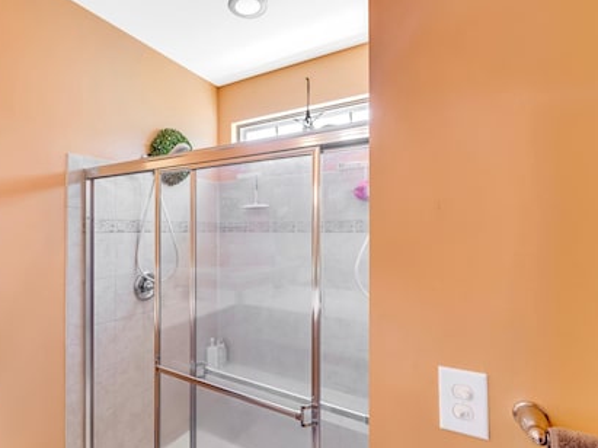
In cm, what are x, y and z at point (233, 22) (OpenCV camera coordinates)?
(-40, -116, 188)

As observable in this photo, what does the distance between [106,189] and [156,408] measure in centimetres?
118

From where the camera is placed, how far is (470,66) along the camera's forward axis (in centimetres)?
73

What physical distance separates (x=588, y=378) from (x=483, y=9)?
727 mm

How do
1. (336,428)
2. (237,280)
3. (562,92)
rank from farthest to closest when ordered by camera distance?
(237,280)
(336,428)
(562,92)

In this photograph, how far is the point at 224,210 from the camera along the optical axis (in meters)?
2.00

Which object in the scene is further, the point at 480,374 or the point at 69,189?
the point at 69,189

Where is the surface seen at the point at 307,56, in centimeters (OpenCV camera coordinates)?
(3, -114, 230)

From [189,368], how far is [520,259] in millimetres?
1522

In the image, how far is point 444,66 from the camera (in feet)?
2.47

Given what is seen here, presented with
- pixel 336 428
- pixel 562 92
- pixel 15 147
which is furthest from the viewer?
pixel 336 428

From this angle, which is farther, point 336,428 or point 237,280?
point 237,280

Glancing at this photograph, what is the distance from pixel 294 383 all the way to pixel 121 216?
1.32 m

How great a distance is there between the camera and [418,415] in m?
0.77

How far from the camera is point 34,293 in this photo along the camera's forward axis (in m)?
1.37

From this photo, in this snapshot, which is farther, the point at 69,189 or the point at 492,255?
the point at 69,189

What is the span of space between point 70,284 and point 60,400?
570mm

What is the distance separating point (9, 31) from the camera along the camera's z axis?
4.28 feet

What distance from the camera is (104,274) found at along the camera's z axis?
167 cm

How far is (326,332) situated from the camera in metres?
1.71

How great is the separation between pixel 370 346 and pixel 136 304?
1535 millimetres

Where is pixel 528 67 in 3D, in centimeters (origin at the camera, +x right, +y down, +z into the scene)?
(43, -30, 70)

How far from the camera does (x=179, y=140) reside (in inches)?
84.6
